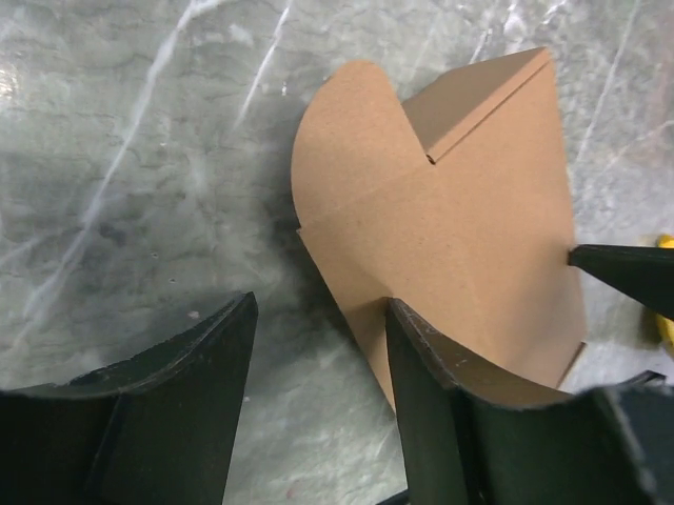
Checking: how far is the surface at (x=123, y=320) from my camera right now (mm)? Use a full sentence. The distance from the camera to the surface at (x=123, y=320) is 132 millimetres.
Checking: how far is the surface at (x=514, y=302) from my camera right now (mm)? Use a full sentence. The distance from the camera to the surface at (x=514, y=302) is 186 millimetres.
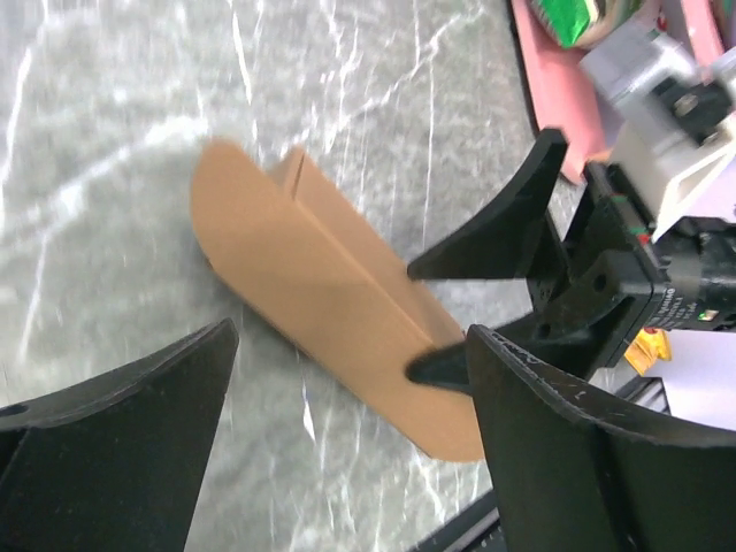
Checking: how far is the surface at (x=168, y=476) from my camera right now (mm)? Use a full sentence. The distance from the camera to the surface at (x=168, y=476) is 103 millimetres.
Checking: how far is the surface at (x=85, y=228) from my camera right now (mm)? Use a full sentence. The distance from the camera to the surface at (x=85, y=228) is 225 millimetres.
